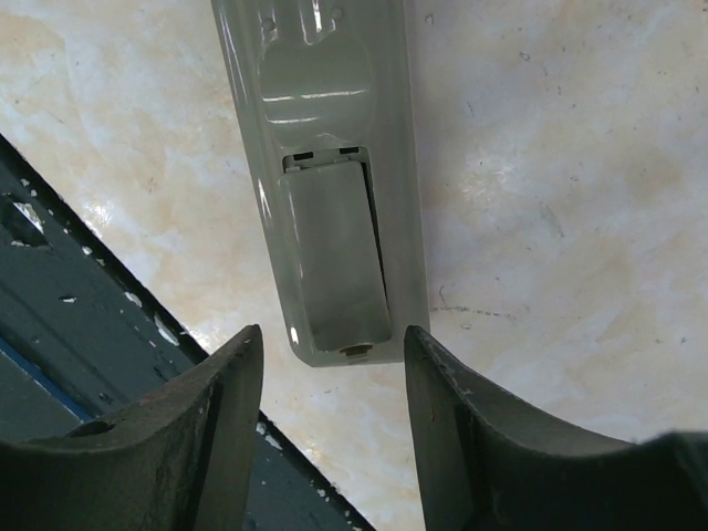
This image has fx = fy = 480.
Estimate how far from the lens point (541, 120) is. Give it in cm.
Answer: Approximately 14 cm.
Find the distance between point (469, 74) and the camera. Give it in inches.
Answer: Approximately 5 in.
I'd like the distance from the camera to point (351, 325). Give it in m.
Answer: Approximately 0.15 m.
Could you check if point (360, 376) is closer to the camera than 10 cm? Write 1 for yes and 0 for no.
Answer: 0
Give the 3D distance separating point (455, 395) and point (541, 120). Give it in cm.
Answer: Approximately 9 cm.
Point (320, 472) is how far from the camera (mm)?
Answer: Approximately 218 mm.
